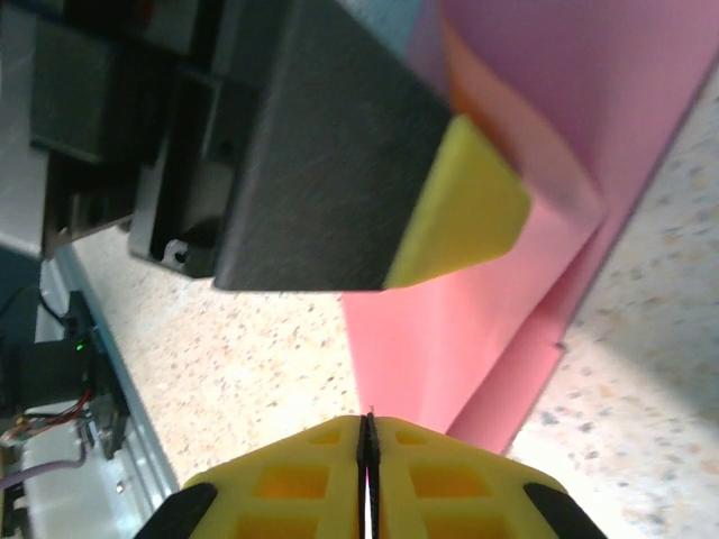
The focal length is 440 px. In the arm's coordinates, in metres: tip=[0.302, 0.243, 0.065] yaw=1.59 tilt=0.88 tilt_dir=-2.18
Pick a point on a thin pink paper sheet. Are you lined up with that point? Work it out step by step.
Thin pink paper sheet: at (455, 353)
Spot straight below the gripper: (499, 387)
Error right in the picture ≈ -0.016 m
Error up in the picture ≈ 0.008 m
Picture right, in the arm's axes = (cos(yaw), sin(yaw)) = (cos(1.59), sin(1.59)) = (-0.019, 1.000)
Picture up, in the arm's axes = (-sin(yaw), cos(yaw)) = (-1.000, -0.019)
Move = error right · picture right + error up · picture up = -0.016 · (-0.019, 1.000) + 0.008 · (-1.000, -0.019) = (-0.008, -0.016) m
New position = tip + move = (0.302, 0.243) + (-0.008, -0.016) = (0.294, 0.227) m
Distance to move = √((-0.008)² + (-0.016)²) = 0.018 m
Lined up (within 0.02 m)? 0.018 < 0.02, so yes
